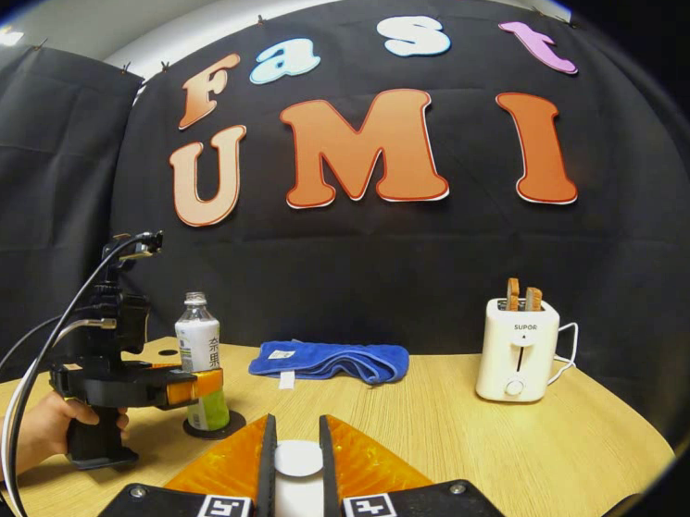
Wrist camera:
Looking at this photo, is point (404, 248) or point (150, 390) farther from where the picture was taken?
point (404, 248)
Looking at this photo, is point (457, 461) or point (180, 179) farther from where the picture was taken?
point (180, 179)
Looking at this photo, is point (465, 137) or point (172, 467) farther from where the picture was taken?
point (465, 137)
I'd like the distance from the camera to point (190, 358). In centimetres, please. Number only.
29.6
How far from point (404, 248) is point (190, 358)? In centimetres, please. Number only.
45.7
